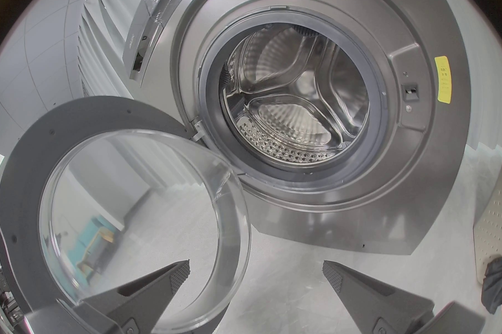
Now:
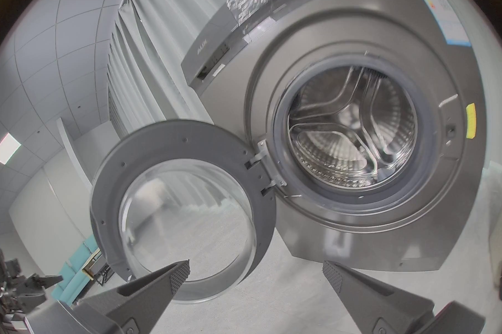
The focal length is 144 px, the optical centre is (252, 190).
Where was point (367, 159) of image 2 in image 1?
[331, 132]
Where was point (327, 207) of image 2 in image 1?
[270, 184]
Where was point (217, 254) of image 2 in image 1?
[196, 232]
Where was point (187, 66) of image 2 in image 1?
[126, 60]
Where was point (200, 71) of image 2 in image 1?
[135, 63]
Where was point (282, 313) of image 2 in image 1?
[248, 287]
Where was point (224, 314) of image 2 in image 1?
[200, 288]
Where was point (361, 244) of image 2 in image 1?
[315, 222]
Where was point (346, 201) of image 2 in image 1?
[290, 178]
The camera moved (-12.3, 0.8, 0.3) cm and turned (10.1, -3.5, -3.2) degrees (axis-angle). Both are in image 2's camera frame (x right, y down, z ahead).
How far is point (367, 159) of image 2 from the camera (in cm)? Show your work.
Same point in image 1: (331, 132)
Lens distortion: too large to triangulate
Depth by eye ≈ 45.7 cm
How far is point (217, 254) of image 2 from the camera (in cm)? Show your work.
Same point in image 1: (196, 232)
Lens distortion: too large to triangulate
Depth by eye ≈ 91.1 cm
